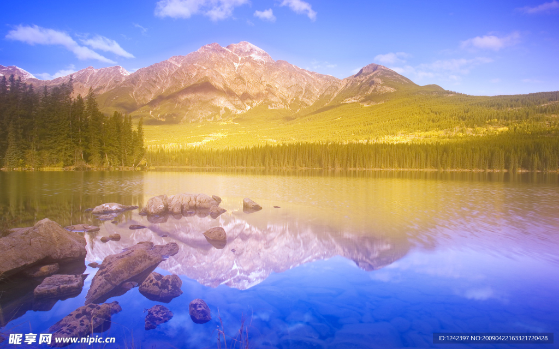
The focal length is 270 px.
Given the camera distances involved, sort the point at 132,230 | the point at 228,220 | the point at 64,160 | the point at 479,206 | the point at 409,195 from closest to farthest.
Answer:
1. the point at 132,230
2. the point at 228,220
3. the point at 479,206
4. the point at 409,195
5. the point at 64,160

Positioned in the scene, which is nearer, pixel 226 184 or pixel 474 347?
pixel 474 347

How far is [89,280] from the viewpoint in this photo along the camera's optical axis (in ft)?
25.1

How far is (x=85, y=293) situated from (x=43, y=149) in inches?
2597

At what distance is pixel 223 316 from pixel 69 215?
14.9m

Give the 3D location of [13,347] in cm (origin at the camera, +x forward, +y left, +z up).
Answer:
(475, 471, -307)

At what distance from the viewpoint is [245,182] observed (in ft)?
143

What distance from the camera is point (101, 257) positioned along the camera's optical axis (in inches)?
372

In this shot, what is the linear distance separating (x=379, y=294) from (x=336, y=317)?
1.72m

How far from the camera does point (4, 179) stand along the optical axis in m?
34.0

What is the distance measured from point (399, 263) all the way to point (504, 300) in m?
2.97

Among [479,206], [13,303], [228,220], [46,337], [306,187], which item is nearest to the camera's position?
[46,337]

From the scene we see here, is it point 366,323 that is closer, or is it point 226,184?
point 366,323

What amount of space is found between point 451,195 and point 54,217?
32814 millimetres

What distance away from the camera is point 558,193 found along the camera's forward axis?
1170 inches

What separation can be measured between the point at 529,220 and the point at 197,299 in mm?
19878

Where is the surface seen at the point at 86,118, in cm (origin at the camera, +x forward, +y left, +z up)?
(6228, 4478, 1298)

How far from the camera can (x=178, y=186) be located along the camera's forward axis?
35156 millimetres

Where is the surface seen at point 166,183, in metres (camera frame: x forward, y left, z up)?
(38.25, 16.07, -1.28)

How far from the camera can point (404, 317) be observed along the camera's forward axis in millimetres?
6223

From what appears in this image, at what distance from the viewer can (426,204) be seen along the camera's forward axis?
72.9 ft

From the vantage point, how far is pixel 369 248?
1091 cm

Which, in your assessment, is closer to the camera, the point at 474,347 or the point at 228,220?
the point at 474,347
